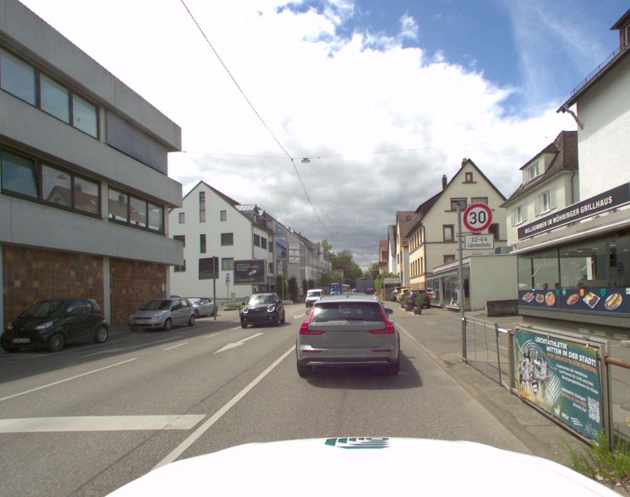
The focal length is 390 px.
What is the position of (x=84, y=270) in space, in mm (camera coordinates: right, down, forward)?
(-10209, 1064, 18589)

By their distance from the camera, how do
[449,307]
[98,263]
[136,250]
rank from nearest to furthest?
[98,263] < [136,250] < [449,307]

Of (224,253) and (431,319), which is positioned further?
(224,253)

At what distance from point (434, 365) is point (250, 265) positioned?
38.8 metres

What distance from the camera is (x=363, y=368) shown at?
6.81 m

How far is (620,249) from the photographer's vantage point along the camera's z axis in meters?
12.9

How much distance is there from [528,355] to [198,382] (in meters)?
5.29

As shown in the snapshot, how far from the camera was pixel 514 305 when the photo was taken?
17833 mm

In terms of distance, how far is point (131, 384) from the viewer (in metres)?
6.82

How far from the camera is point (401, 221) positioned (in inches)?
2206

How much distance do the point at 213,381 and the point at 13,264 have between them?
41.7 feet

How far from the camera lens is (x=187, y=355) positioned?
9.93 metres

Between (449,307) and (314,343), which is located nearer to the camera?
(314,343)

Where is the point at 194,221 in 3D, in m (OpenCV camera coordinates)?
(-15.58, -3.29, 54.01)

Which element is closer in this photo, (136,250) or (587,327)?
(587,327)

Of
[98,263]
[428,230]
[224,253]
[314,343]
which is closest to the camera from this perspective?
[314,343]

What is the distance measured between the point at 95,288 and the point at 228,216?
113 feet

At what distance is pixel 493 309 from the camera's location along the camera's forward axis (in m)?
18.0

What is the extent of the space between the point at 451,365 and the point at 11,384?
8.33m

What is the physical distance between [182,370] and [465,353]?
18.7 ft

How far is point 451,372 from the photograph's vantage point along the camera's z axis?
6724mm

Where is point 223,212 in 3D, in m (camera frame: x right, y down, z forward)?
(-11.66, -4.41, 53.50)

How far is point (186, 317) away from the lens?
19.7 metres
